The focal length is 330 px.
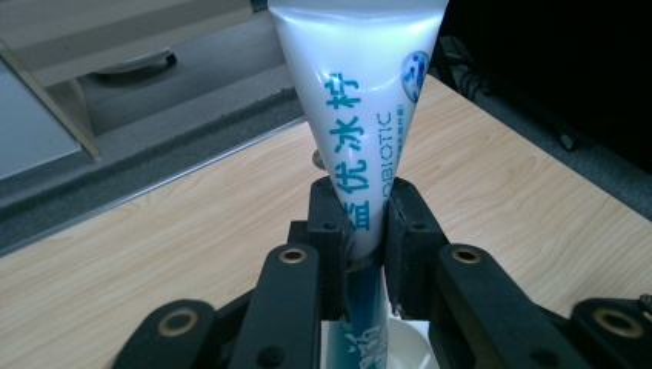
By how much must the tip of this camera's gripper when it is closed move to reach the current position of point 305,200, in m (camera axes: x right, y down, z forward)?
(-0.036, 0.013, 0.313)

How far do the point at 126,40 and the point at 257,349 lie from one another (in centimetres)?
145.1

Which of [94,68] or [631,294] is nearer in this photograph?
[631,294]

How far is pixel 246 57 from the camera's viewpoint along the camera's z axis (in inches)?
71.62

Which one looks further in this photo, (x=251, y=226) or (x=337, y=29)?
(x=251, y=226)

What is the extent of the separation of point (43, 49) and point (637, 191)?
6.774 feet

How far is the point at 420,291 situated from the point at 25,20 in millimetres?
1432

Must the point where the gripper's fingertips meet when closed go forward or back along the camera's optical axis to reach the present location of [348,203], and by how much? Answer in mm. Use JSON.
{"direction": "back", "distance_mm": 28}

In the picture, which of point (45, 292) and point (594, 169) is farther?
point (594, 169)

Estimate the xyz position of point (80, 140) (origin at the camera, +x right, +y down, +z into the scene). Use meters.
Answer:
(-0.963, -0.173, 1.299)

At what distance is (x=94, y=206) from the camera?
4.123 feet

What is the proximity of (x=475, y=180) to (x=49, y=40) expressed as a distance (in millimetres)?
1353

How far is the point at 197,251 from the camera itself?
388 millimetres

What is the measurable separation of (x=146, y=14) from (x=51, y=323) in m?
1.17

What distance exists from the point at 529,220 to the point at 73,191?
1.54 meters

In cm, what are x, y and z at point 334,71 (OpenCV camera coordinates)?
(0.2, -2.4, 7.1)

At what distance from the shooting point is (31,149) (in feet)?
4.04

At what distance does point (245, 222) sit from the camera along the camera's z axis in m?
0.41

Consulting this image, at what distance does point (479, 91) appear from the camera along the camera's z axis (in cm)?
158.9

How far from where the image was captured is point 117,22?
3.748ft

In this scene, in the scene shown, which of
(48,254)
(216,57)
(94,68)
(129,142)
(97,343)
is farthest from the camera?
(216,57)

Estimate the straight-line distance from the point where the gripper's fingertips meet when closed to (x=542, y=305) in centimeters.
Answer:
31.9

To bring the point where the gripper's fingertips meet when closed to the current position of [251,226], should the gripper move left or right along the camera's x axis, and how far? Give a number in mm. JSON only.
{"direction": "left", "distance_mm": 101}

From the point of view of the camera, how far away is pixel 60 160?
1.36 m

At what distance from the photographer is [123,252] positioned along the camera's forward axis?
0.39m

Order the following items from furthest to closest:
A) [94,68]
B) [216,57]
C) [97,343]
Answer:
[216,57] → [94,68] → [97,343]

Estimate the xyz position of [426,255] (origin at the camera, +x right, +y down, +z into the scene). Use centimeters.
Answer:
(2.3, 1.6, 7.7)
